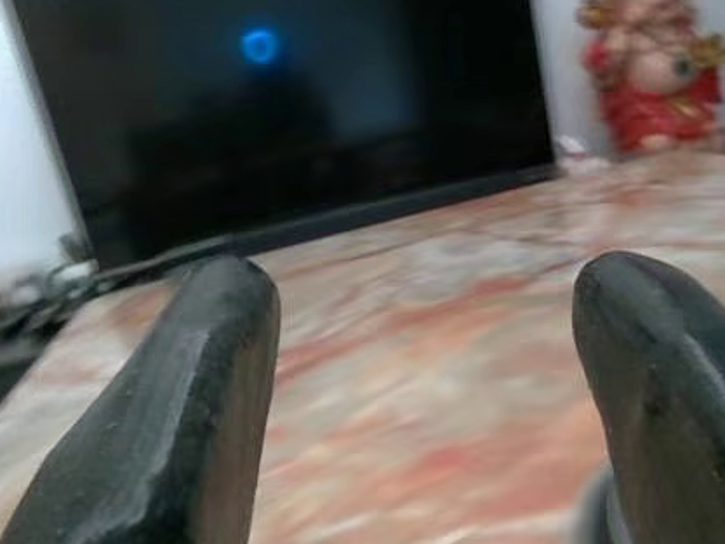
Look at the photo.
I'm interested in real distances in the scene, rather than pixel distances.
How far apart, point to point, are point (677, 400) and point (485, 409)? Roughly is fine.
0.38 m.

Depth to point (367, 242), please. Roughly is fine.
0.89 m.

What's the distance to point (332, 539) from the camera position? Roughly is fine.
0.35 m.

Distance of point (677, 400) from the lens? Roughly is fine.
0.07 m.

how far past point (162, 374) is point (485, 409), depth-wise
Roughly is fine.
0.37 m.

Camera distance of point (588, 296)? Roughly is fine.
0.10 m.

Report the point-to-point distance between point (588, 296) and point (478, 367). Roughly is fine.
0.40 m.

